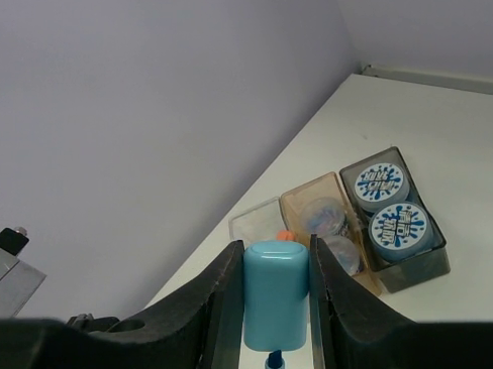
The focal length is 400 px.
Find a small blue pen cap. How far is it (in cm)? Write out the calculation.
Position in the image: (275, 263)
Edge pixels: (276, 241), (276, 350)
Span in pixels = 350 − 241 = 109 px
Real span ≈ 3.7 cm
Depth = focal length × real span / span in pixels = 400 × 3.7 / 109 = 13.6 cm
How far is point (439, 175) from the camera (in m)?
0.525
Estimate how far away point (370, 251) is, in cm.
43.2
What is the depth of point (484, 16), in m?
0.541
